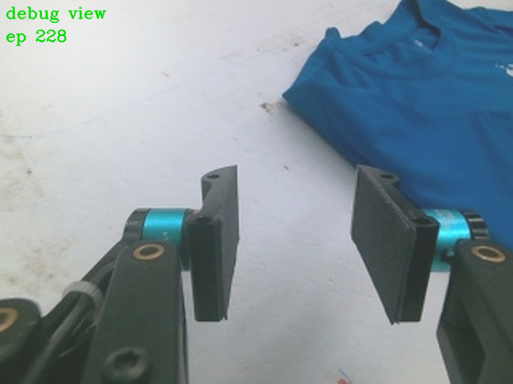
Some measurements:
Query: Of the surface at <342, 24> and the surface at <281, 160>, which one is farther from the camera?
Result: The surface at <342, 24>
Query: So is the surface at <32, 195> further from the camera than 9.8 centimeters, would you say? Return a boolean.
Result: True
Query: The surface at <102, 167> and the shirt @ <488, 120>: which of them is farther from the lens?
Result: The shirt @ <488, 120>
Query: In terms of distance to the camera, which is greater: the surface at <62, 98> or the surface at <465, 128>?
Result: The surface at <465, 128>
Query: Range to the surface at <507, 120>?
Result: 21.1 centimeters
